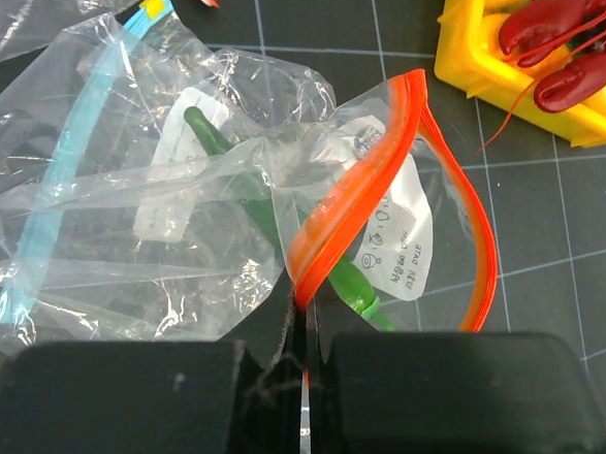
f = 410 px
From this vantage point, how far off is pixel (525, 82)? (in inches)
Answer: about 13.1 inches
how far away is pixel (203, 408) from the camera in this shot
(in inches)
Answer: about 1.2 inches
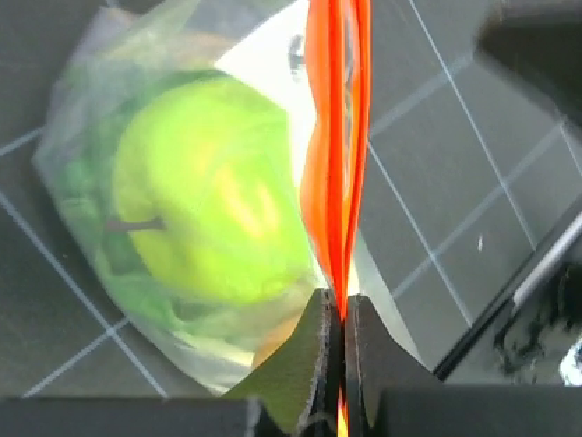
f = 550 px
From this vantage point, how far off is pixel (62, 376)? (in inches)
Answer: about 11.9 inches
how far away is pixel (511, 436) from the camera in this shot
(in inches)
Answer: about 1.2 inches
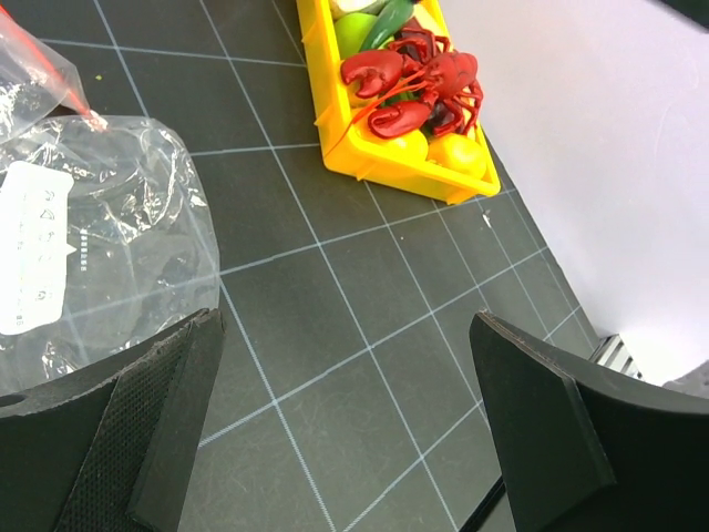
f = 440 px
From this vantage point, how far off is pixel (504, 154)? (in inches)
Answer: about 29.7 inches
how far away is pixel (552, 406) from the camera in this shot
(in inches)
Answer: about 3.5 inches
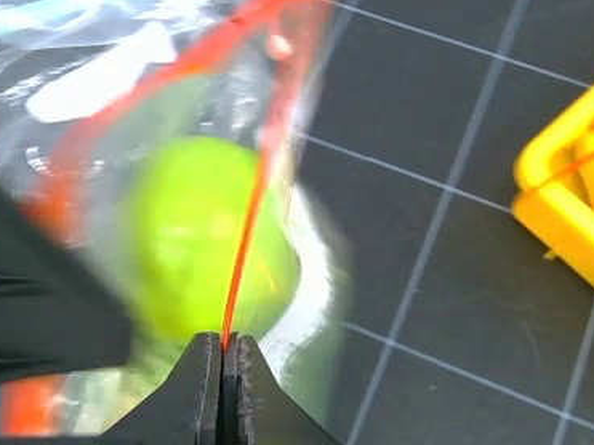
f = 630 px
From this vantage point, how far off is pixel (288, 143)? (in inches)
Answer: about 16.4 inches
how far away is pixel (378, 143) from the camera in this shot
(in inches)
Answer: about 16.5 inches
